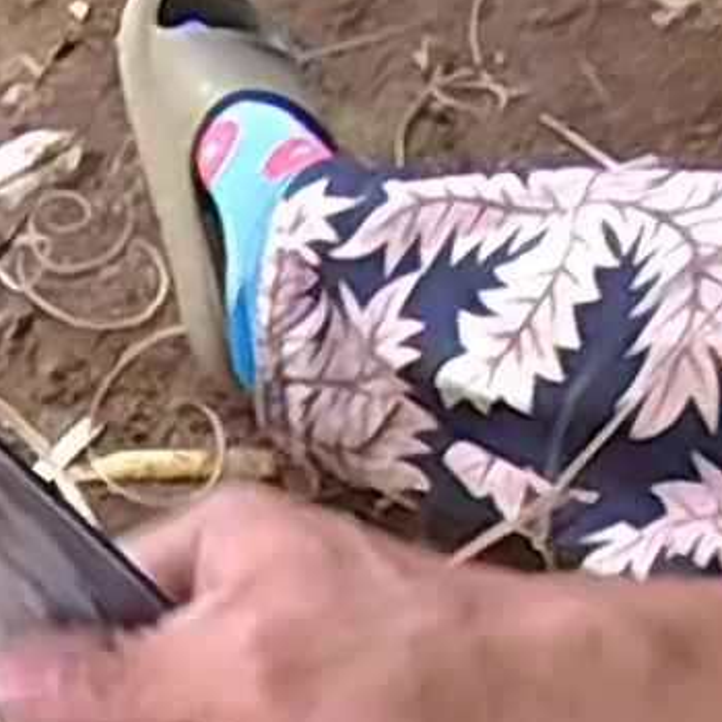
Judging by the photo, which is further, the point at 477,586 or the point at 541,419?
the point at 541,419

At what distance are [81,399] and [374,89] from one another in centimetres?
26.0

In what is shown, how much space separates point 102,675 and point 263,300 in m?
0.45

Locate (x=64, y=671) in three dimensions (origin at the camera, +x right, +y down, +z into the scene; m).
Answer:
(-0.063, 0.066, 0.348)

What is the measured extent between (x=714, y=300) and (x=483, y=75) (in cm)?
36.8

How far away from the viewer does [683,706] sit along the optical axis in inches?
13.73

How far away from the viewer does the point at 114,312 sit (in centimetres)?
86.6

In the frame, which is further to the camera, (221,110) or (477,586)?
(221,110)

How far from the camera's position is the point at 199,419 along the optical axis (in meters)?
0.84

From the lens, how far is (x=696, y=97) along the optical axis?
976 mm

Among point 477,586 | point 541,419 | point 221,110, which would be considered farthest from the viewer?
point 221,110

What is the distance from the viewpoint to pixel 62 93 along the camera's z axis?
95.2cm

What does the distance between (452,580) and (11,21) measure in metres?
0.71

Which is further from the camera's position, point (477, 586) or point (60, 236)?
point (60, 236)

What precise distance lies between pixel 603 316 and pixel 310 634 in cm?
35.8

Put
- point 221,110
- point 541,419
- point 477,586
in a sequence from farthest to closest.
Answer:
point 221,110
point 541,419
point 477,586

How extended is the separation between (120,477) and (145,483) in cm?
1.3

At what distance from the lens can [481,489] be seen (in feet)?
2.42

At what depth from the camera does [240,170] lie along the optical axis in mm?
812

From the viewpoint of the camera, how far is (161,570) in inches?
14.48

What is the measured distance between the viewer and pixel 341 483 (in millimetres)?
806

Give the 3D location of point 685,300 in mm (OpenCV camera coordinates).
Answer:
(122, -23, 645)

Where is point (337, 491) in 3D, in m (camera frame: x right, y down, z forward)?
(-0.012, 0.065, 0.816)
